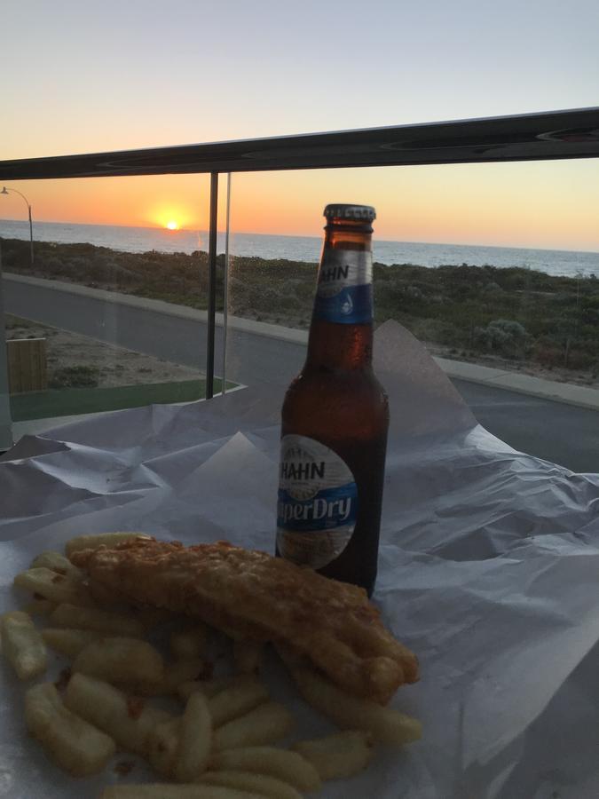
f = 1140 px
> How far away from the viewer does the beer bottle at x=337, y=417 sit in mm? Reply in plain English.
Around 662 mm.
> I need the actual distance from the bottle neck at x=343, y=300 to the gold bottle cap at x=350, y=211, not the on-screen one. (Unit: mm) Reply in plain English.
About 51 mm apart.
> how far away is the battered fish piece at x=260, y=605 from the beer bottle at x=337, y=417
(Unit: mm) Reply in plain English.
Looks like 133 mm.
